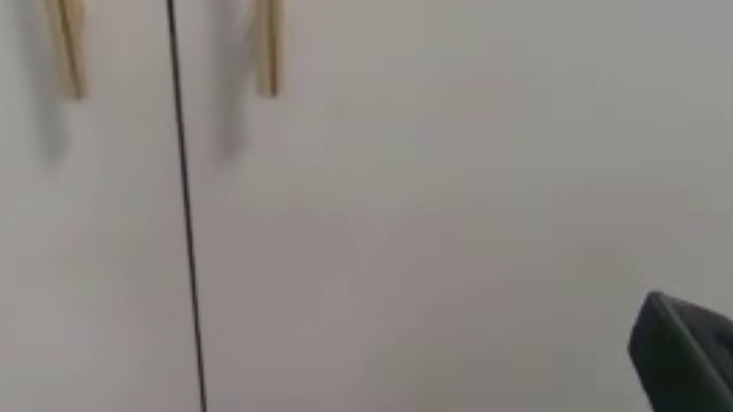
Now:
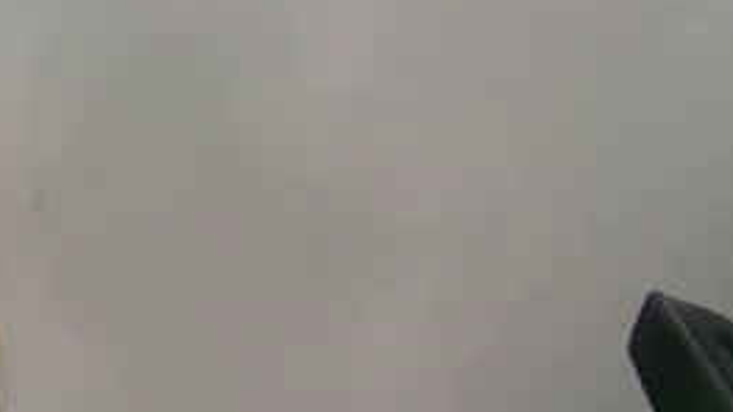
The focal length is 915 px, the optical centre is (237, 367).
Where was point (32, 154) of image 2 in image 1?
out of view
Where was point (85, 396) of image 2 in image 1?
[358, 72]
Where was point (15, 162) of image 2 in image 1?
out of view
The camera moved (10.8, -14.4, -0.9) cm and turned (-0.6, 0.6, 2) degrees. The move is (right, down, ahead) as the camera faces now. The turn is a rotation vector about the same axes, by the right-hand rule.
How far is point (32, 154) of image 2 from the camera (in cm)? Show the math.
Match in image 1: out of view, so can't triangulate
Depth by eye ≈ 30.6 cm
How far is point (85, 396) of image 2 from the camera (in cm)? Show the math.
Match in image 1: (358, 72)
Lens distortion: small
Without the rotation = (358, 72) rotated by (0.6, -0.6, -2) degrees = (338, 58)
Shift in y = 58 - 396 = -338 px
Pixels from centre = 58 - 367 = -309 px
Depth = (focal length * move down - pixels from centre * move ahead) / shift = (915 * (-14.4) - (-309) * (-0.9)) / (-338) = (-13176 - 278.1) / (-338) = -13454.1 / (-338) = 39.8 cm
